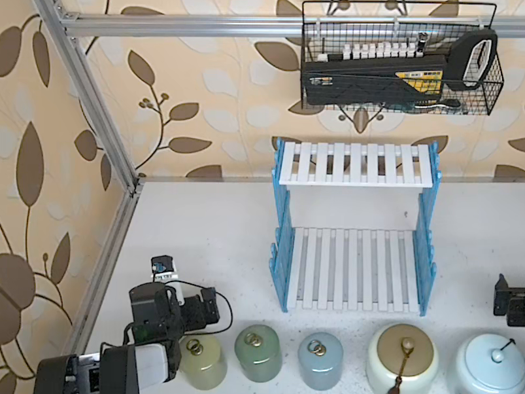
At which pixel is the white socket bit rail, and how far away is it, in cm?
(351, 52), 84.5 cm
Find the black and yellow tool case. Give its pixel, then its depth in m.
(469, 65), 0.884 m
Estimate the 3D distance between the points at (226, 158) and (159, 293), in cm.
53.4
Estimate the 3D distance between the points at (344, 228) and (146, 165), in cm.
54.9
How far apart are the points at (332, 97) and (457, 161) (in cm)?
47.6
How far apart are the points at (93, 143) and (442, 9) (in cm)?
82.6
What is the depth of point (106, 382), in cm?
48.4
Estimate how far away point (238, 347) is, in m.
0.865
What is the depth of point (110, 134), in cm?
114.2
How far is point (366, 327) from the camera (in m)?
0.975
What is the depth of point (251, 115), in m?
1.121
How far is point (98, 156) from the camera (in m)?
1.132
